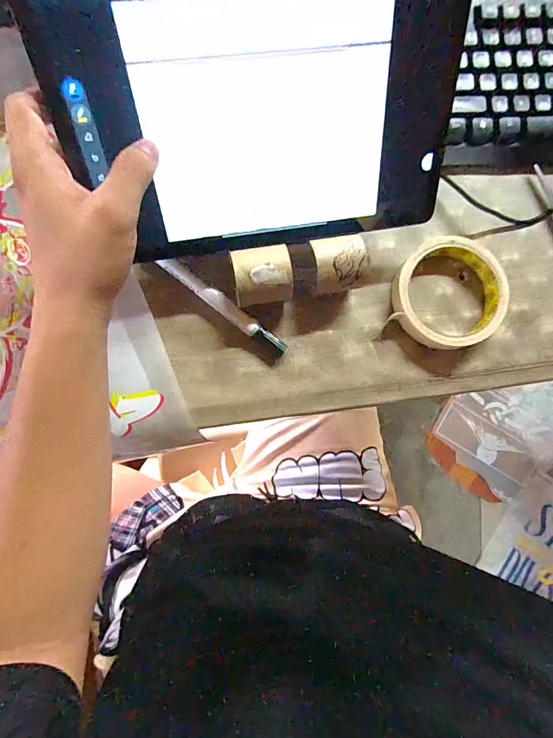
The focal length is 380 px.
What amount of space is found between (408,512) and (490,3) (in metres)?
0.549

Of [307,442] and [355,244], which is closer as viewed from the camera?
[355,244]

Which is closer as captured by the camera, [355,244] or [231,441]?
[355,244]

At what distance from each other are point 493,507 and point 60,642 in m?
1.202

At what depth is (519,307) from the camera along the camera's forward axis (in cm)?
33.8

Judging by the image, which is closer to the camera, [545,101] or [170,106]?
[170,106]

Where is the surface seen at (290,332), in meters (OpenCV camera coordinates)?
(0.012, -0.031, 0.322)

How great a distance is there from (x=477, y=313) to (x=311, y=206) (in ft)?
0.572

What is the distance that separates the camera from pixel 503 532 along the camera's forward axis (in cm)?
111.8

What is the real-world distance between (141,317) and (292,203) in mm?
147

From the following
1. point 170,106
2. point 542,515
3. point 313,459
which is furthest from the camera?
point 542,515

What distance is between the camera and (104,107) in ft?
0.727

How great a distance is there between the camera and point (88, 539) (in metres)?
0.253

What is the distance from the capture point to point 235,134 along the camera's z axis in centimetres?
25.9

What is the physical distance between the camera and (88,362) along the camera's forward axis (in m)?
0.234

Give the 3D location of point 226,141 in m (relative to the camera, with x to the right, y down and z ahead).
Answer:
(-0.034, -0.154, 0.260)

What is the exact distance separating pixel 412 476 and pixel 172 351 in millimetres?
989

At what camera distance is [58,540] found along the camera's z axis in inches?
9.30

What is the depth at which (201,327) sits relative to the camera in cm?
31.4

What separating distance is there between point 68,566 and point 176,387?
137 mm

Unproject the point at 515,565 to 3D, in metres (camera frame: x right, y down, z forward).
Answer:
(0.699, 0.573, 1.116)

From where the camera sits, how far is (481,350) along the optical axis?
1.081 ft

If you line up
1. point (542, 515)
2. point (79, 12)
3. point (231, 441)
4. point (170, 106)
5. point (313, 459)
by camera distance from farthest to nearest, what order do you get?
point (542, 515) > point (231, 441) > point (313, 459) > point (170, 106) > point (79, 12)
